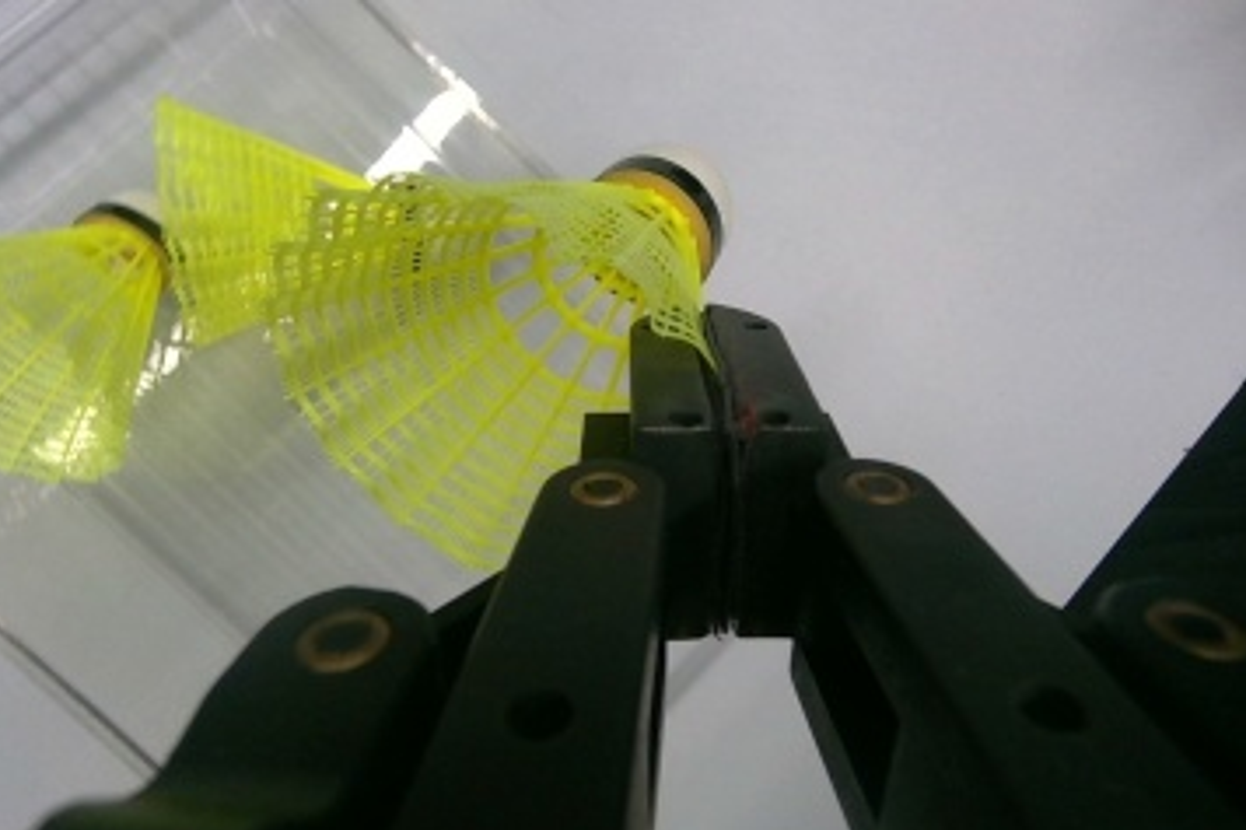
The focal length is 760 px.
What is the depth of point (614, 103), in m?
0.259
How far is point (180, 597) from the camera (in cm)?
23.1
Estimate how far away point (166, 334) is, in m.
0.234
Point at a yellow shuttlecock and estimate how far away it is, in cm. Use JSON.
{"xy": [36, 302], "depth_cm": 19.2}
